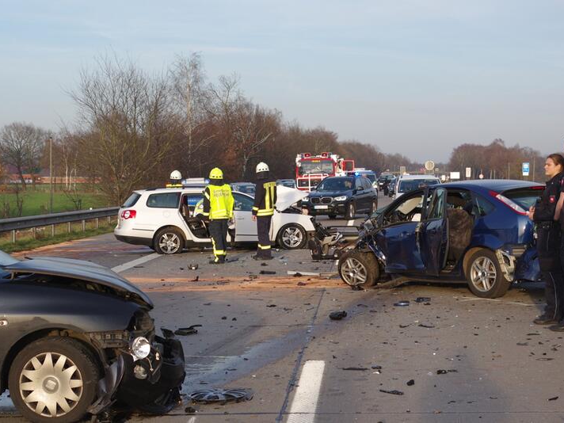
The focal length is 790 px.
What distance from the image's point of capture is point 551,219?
8.42 m

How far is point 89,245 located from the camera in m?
21.9

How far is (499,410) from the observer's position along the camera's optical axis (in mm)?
5616

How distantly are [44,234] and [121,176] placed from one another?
11286mm

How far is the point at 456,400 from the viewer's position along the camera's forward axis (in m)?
5.92

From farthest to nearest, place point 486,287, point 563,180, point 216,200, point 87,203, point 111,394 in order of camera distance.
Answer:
point 87,203
point 216,200
point 486,287
point 563,180
point 111,394

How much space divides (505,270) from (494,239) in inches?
16.6

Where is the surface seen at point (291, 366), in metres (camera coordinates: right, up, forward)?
(0.09, -1.41, 7.18)

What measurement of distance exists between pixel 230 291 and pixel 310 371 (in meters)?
5.42

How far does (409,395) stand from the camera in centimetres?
609

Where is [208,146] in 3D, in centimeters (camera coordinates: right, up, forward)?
(-486, 433, 5214)

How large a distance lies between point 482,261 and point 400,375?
410 cm

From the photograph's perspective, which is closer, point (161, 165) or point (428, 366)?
point (428, 366)

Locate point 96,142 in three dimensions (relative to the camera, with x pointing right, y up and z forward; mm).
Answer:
(-8621, 3180, 36526)

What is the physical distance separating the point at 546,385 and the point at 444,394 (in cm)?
89

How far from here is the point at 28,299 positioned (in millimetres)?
5392

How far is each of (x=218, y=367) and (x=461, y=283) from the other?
606 centimetres

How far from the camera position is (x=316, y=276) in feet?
46.0

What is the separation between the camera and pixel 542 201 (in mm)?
8601

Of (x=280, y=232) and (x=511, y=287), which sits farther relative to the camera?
(x=280, y=232)

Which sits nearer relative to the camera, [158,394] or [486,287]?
[158,394]

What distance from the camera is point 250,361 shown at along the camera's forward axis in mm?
7450

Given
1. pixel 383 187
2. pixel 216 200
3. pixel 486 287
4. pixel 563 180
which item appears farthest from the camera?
pixel 383 187
